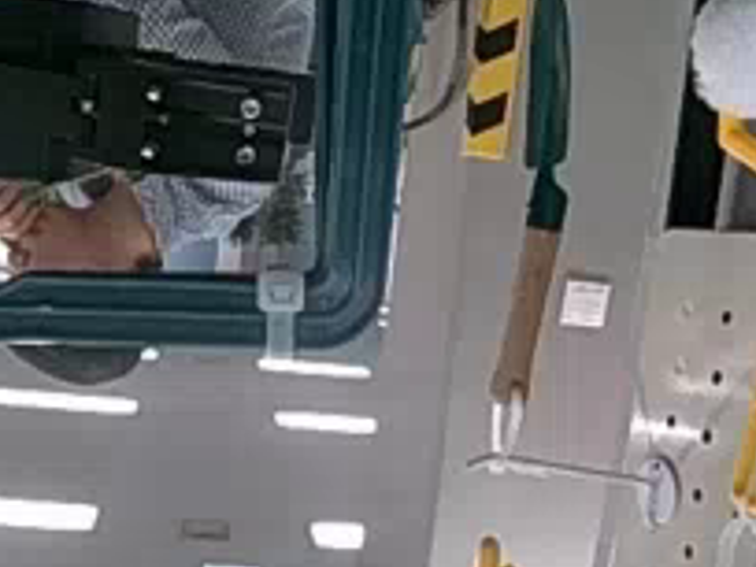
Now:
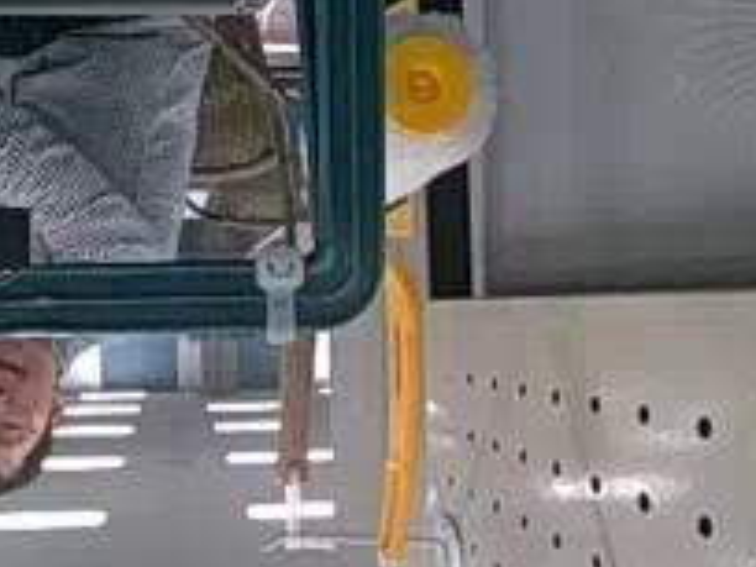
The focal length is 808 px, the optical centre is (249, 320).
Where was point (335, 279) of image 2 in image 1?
moved
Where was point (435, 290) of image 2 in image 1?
[674, 219]
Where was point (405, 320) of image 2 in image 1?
out of view
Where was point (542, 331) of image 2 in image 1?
out of view
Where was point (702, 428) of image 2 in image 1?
out of view
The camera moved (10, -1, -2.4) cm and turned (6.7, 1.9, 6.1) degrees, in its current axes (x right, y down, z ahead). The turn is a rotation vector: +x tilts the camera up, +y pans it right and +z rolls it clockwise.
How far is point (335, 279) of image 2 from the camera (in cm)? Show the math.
Match in image 1: it moved, so can't triangulate
Estimated depth: about 12.6 cm
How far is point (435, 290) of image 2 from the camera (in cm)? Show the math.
Match in image 1: (674, 219)
Lens distortion: small
Corrected for the turn = (674, 219) rotated by (-6.7, -1.9, -6.1) degrees = (628, 273)
Shift in x = 628 - 435 = 193 px
Pixels from centre = 628 - 249 = 379 px
Depth = (focal length * move right - pixels from centre * move ahead) / shift = (808 * 10 - 379 * (-2.4)) / 193 = (8080 - (-909.6)) / 193 = 8989.6 / 193 = 46.6 cm
